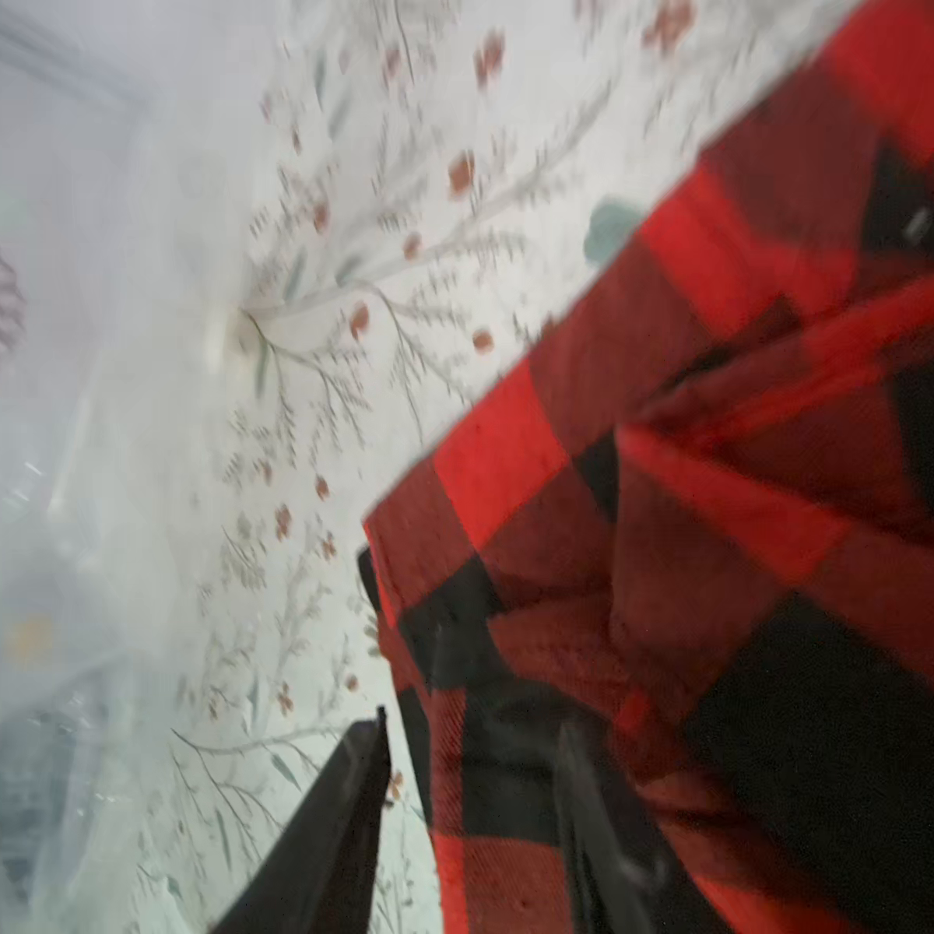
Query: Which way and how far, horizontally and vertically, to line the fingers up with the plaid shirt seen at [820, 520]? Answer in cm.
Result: Right by 5.6 cm, then up by 4.2 cm
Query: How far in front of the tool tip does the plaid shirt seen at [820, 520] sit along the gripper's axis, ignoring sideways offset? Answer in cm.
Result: Approx. 0.9 cm
